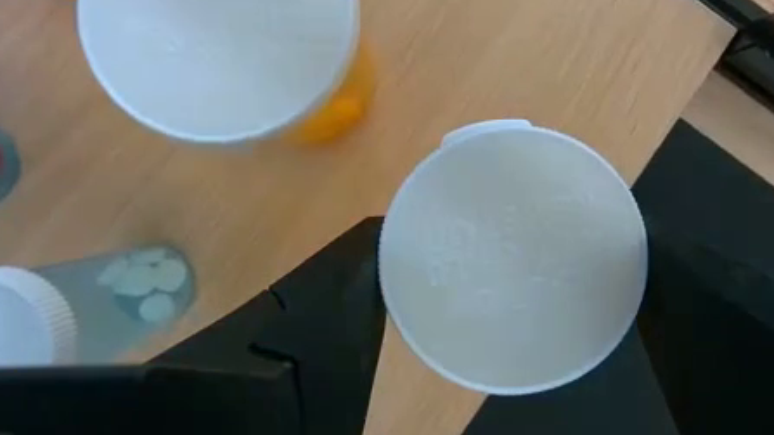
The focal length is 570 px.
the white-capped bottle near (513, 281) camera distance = 9.4 cm
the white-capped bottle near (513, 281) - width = 4.5 cm
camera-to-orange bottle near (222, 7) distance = 9.1 cm
